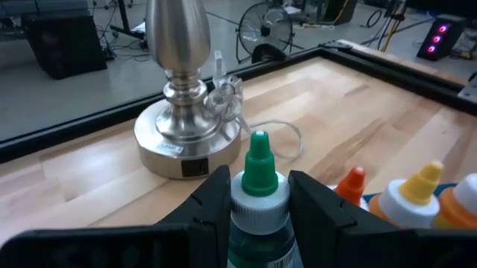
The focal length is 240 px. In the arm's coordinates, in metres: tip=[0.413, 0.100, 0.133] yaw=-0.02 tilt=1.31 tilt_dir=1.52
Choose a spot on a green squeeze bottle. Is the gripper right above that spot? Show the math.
Green squeeze bottle: at (259, 167)
Where the gripper would land: (262, 178)
Offset right in the picture ≈ -0.005 m
Offset up in the picture ≈ -0.010 m (as if seen from straight overhead; perspective puts the point's pixel above the landing spot)
Picture right, in the arm's axes = (cos(yaw), sin(yaw)) = (cos(-0.02), sin(-0.02)) = (1.000, -0.020)
Picture up, in the arm's axes = (-sin(yaw), cos(yaw)) = (0.020, 1.000)
Move = offset right × picture right + offset up × picture up = -0.005 × (1.000, -0.020) + (-0.010) × (0.020, 1.000) = (-0.005, -0.010) m
Goal = tip + move = (0.413, 0.100) + (-0.005, -0.010) = (0.408, 0.090) m
Distance to move = √((-0.005)² + (-0.010)²) = 0.011 m
Lined up (within 0.02 m)? 0.011 < 0.02, so yes
